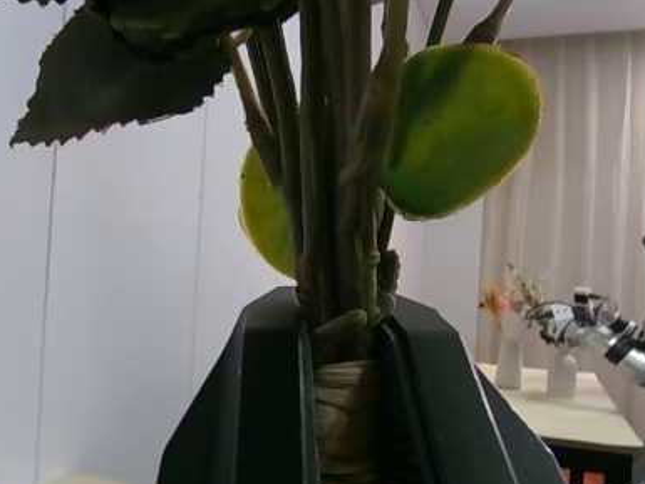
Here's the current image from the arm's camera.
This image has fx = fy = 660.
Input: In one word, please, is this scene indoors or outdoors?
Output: Indoors
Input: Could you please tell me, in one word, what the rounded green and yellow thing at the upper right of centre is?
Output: Leaf
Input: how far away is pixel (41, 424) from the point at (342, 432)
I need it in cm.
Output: ~73.1 cm
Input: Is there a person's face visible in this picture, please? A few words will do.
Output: No, there isn't.
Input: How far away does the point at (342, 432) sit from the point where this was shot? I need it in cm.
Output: ~7.8 cm
